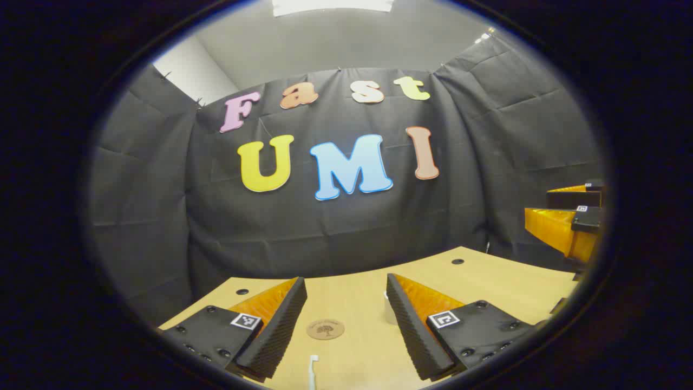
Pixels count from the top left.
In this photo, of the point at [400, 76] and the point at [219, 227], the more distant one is the point at [400, 76].
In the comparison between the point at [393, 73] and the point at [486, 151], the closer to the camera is the point at [486, 151].
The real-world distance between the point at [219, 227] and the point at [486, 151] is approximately 67.8 in.
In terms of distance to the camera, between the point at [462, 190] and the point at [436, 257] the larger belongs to the point at [462, 190].
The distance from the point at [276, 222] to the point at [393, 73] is 56.5 in.
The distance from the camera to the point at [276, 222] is 33.6 in.
